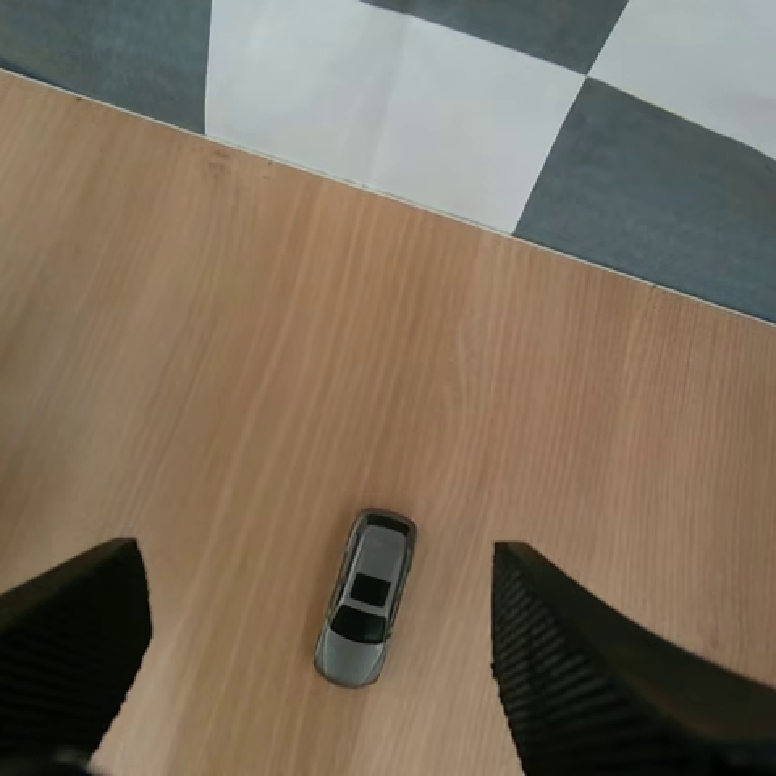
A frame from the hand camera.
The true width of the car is 25 mm.
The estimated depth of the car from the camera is 242 mm.
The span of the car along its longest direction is 66 mm.
